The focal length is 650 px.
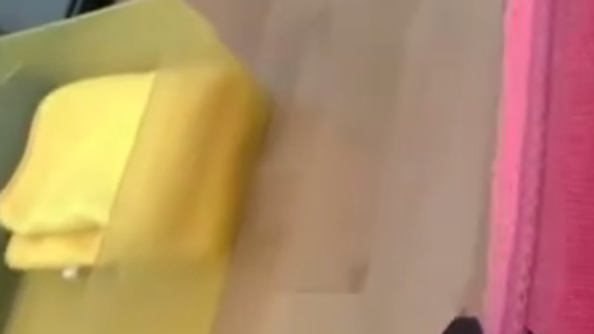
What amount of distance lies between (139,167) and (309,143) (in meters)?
0.074

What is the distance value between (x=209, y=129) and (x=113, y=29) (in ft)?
0.253

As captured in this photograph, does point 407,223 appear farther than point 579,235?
Yes

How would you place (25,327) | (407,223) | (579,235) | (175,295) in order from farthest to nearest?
(25,327)
(175,295)
(407,223)
(579,235)

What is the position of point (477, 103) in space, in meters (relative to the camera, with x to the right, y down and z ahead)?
(0.072, -0.026, 0.254)

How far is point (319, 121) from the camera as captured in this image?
30.9cm

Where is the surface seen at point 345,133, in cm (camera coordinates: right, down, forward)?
(2.2, -1.5, 29.5)

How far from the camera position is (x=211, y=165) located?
310mm

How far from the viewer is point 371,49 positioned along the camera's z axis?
0.307m

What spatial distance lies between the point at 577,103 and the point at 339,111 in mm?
129

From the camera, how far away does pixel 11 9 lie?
2.982 meters

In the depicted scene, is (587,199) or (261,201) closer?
(587,199)

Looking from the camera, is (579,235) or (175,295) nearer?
(579,235)

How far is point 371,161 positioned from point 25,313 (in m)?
0.235

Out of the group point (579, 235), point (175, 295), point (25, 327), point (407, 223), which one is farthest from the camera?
point (25, 327)

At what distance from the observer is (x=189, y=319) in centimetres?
29.8

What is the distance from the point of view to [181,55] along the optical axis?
0.317 metres

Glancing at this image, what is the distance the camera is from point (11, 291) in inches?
16.14

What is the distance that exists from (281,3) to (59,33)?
0.113 metres

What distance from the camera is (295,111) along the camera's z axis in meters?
0.323

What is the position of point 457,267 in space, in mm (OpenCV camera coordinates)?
(58, 36, 229)

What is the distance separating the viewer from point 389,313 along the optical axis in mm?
240

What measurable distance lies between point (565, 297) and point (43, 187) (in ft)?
0.930
